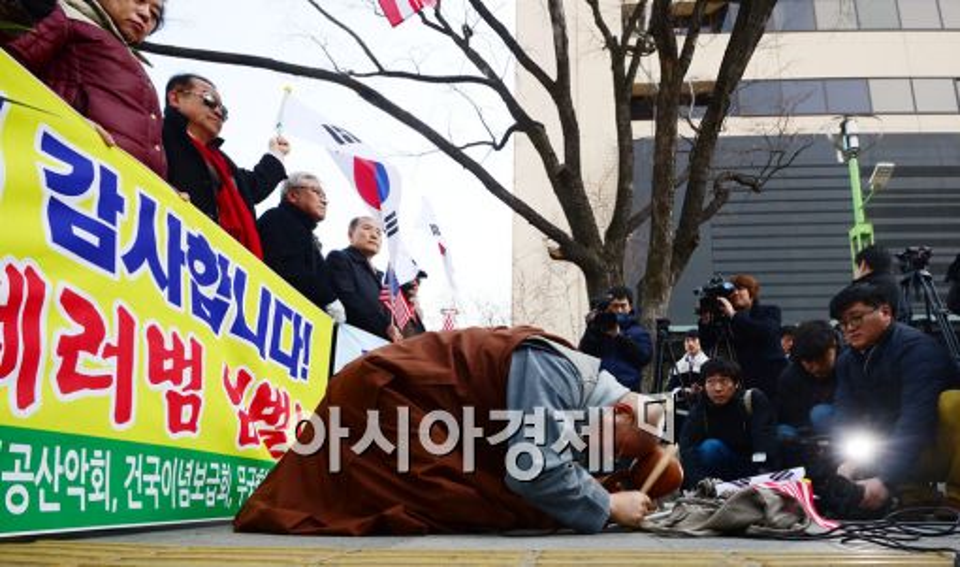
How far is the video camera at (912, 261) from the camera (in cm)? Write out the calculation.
Edges: (896, 255), (932, 255)
Real span ≈ 22.9 cm
Span in the image = 932 - 896 = 36 px
Focal length ≈ 770 px
Depth = focal length * real span / span in the image = 770 * 22.9 / 36 = 489.8 cm
